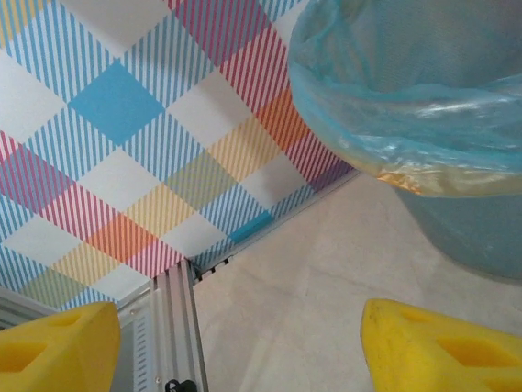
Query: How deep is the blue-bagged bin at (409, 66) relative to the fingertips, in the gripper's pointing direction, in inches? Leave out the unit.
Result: 12.4
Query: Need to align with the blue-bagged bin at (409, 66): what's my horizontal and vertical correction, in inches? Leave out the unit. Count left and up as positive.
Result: [-7.0, 0.7]
